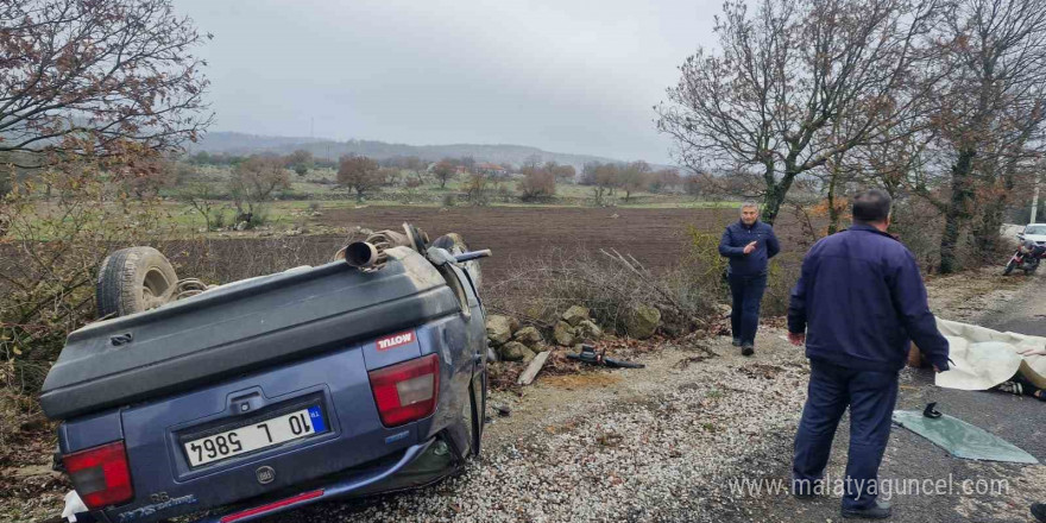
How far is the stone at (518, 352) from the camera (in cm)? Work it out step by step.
Edges: (498, 353), (534, 352)
True size ≈ 39.2 cm
Size in the image = √((534 - 498)² + (353 - 352)²) = 36 px
Focal length ≈ 520 px
Distance = focal length × true size / size in the image = 520 × 39.2 / 36 = 566.2 cm
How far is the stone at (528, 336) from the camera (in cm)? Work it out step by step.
Edges: (516, 331), (544, 344)
True size ≈ 36.5 cm
Size in the image = √((544 - 516)² + (344 - 331)²) = 31 px
Distance = focal length × true size / size in the image = 520 × 36.5 / 31 = 612.3 cm
